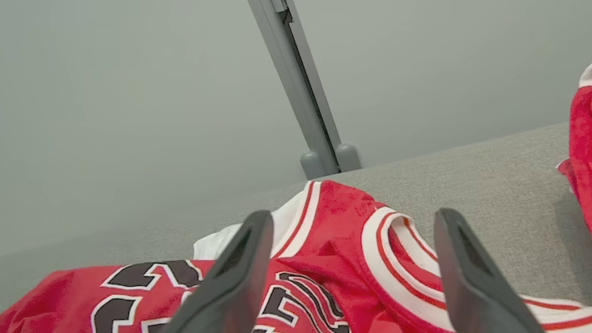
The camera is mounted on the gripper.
Range to the surface at (176,4)?
(A) 51.5 inches (B) 36.2 inches (C) 73.4 inches (D) 25.4 inches
D
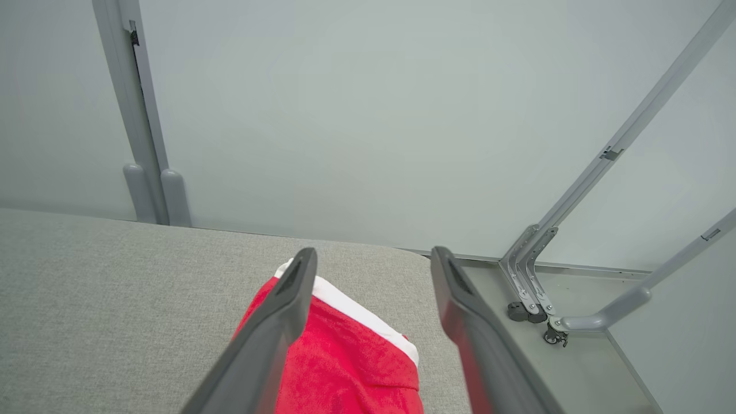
Range to the surface at (667,286)?
(A) 8.0 inches (B) 13.5 inches (C) 4.8 inches (D) 22.7 inches
D
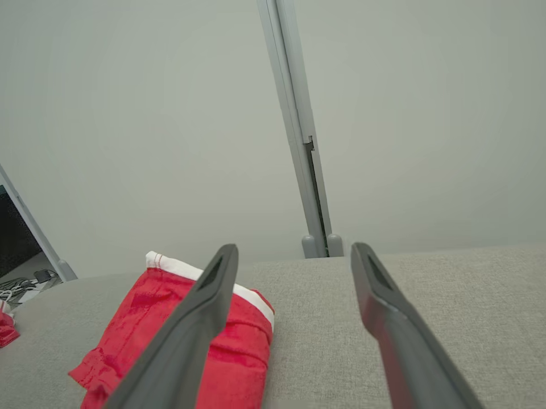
Range to the surface at (419,23)?
(A) 19.9 inches (B) 34.4 inches
A
